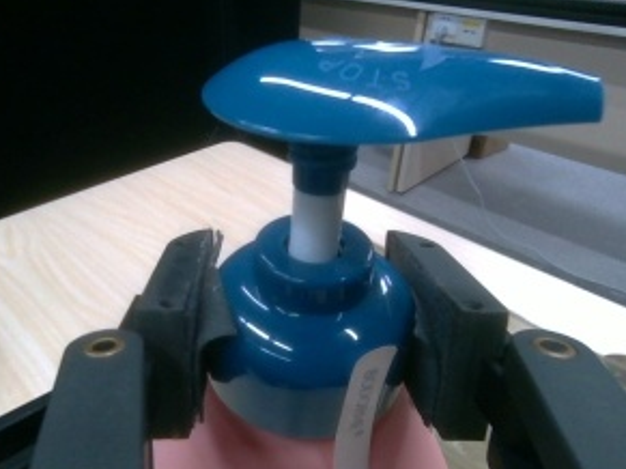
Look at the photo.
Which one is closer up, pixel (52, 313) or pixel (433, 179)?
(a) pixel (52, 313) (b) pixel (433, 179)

(a) pixel (52, 313)

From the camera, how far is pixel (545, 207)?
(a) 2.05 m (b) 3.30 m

(a) 2.05 m

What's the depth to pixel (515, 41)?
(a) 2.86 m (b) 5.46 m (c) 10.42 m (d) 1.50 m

(d) 1.50 m

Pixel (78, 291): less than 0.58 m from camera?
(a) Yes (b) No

(a) Yes

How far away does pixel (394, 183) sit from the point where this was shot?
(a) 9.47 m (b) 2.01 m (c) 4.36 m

(b) 2.01 m

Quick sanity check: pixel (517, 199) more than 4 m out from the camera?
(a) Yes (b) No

(b) No

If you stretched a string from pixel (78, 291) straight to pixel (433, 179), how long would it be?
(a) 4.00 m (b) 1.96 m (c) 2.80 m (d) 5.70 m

(b) 1.96 m

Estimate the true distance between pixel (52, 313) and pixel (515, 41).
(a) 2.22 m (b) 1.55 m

(b) 1.55 m

